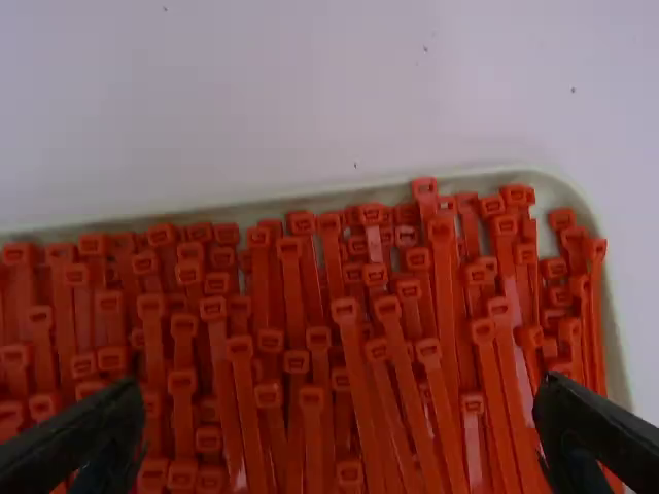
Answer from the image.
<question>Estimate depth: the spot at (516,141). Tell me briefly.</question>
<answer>From where the picture was taken, the spot at (516,141) is about 17.9 cm away.</answer>
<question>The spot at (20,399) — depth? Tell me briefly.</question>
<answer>The z-distance from the camera to the spot at (20,399) is 14.0 cm.</answer>
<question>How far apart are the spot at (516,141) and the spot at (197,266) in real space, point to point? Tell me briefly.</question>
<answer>The real-world distance between the spot at (516,141) and the spot at (197,266) is approximately 14.6 cm.</answer>
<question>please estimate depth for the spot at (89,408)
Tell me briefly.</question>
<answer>From the lens, the spot at (89,408) is about 7.5 cm away.</answer>
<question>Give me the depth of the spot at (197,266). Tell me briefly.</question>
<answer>The spot at (197,266) is at a depth of 14.4 cm.</answer>
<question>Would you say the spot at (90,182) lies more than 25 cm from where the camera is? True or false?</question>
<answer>false</answer>
